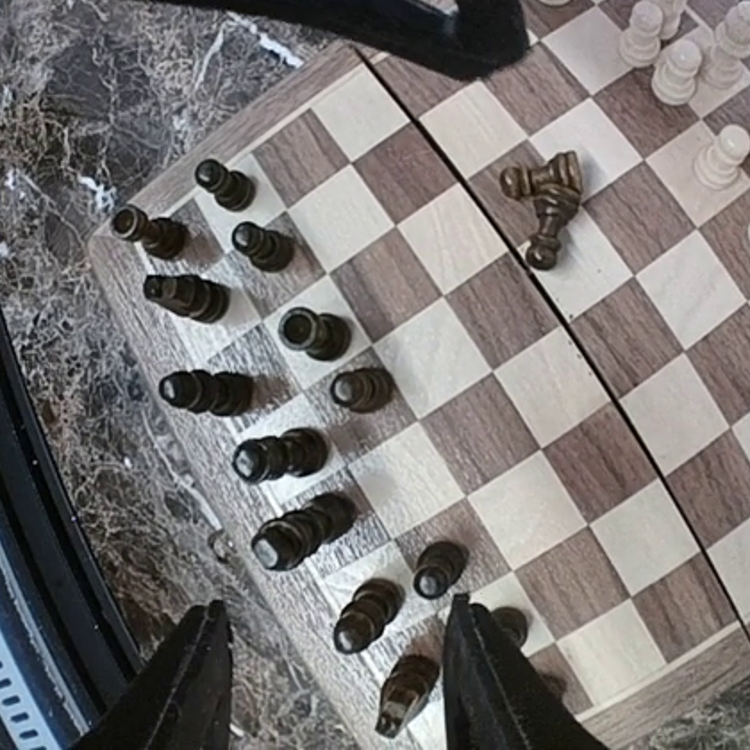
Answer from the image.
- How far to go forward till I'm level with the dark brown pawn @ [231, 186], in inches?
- Looks like 6.2 in.
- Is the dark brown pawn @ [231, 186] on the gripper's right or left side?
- Left, no doubt.
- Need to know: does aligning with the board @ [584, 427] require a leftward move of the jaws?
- No
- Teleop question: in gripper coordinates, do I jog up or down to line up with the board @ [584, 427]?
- You'd move down.
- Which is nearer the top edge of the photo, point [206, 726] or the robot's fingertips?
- The robot's fingertips are nearer the top of the photo than point [206, 726].
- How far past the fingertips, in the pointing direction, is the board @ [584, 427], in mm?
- The board @ [584, 427]: 92 mm.
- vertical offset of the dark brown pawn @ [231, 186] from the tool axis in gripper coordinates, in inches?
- The gripper should go 1.5 in up.
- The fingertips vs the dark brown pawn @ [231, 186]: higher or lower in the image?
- The fingertips are lower in the image.
